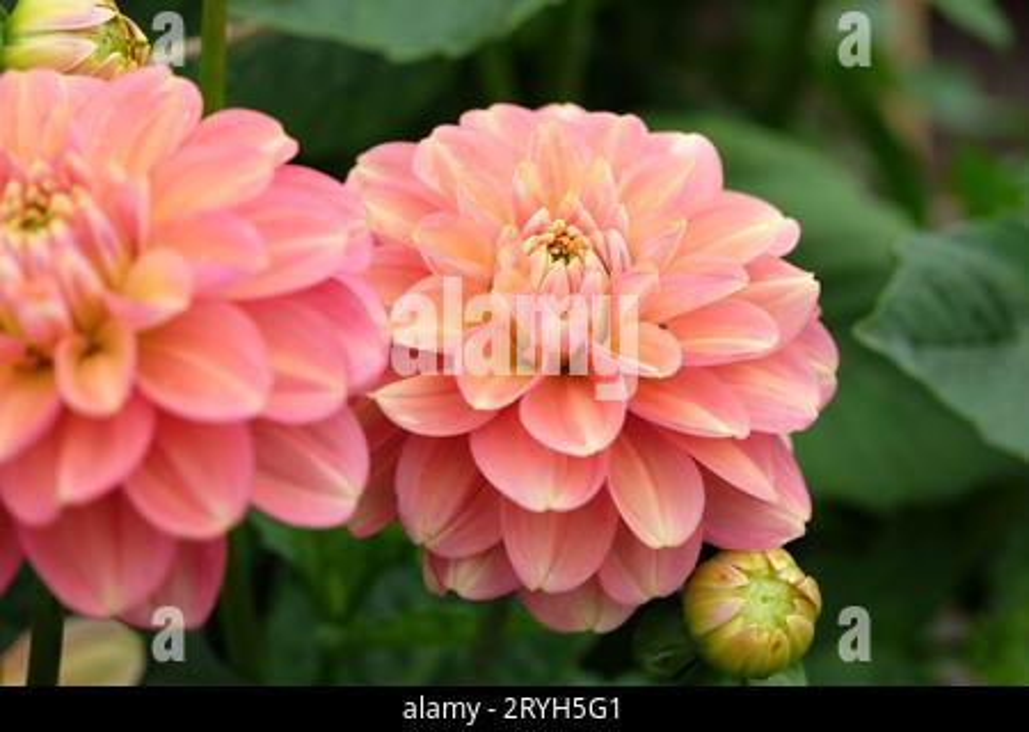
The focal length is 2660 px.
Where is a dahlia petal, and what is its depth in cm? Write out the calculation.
Position in the image: (99, 557)
Edges: (21, 545), (170, 563)
Span in the image = sqrt((170 - 21)^2 + (563 - 545)^2) = 150 px
Physical span ≈ 2.6 cm
Distance = focal length * physical span / span in the image = 2660 * 2.6 / 150 = 46.1 cm
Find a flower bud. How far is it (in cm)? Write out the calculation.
Position in the image: (751, 611)
Edges: (687, 609), (817, 616)
Span in the image = sqrt((817 - 687)^2 + (616 - 609)^2) = 130 px
Physical span ≈ 2.7 cm
Distance = focal length * physical span / span in the image = 2660 * 2.7 / 130 = 55.2 cm
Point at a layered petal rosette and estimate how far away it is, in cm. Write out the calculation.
Position in the image: (586, 357)
Edges: (513, 106), (645, 600)
Span in the image = sqrt((645 - 513)^2 + (600 - 106)^2) = 511 px
Physical span ≈ 10.0 cm
Distance = focal length * physical span / span in the image = 2660 * 10.0 / 511 = 52.1 cm
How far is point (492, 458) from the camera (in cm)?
50.9
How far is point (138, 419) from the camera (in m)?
0.466
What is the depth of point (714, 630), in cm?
54.5
